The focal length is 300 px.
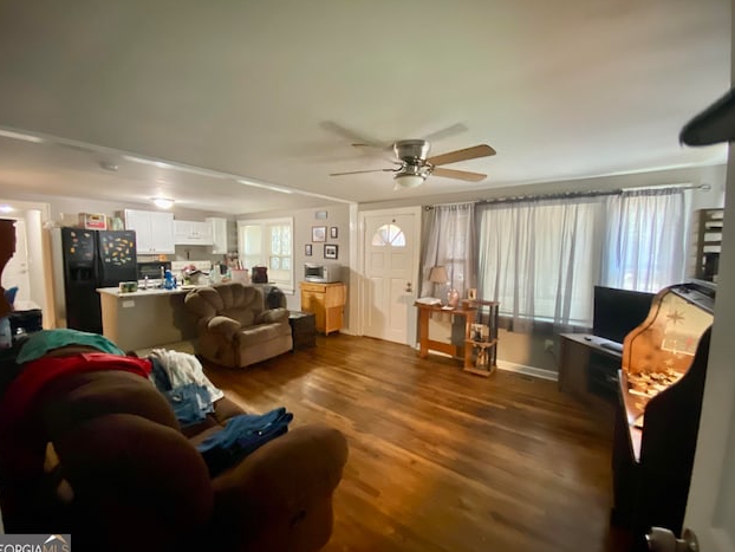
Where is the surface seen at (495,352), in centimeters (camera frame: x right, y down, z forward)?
(159, 96, 379)

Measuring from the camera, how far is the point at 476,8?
1.05m

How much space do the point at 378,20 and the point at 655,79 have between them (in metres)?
1.36

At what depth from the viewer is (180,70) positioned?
55.4 inches

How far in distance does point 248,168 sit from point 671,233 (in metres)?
4.03

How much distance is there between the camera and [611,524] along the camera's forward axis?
1.65 meters

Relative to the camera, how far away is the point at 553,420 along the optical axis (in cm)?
267

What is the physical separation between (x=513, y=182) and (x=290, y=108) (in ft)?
9.06

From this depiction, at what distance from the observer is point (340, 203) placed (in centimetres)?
516

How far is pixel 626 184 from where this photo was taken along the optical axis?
121 inches

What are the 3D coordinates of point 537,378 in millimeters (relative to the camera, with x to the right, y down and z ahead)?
(1962, 1193, 3530)

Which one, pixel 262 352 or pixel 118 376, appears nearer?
pixel 118 376

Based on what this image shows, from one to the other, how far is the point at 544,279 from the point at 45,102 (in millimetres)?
4321

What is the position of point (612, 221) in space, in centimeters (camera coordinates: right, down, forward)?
(244, -54, 306)

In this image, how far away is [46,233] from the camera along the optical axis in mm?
4470

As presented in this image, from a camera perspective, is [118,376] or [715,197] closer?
[118,376]

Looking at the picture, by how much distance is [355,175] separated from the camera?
3.24 m

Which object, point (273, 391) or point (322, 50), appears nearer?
point (322, 50)

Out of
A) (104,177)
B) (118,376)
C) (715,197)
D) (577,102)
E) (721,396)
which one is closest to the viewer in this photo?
(721,396)

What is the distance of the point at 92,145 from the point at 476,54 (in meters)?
2.79

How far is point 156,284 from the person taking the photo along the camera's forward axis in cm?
402

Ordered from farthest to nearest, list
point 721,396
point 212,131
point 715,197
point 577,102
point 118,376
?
point 715,197
point 212,131
point 577,102
point 118,376
point 721,396

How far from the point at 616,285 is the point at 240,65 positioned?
3.66 m
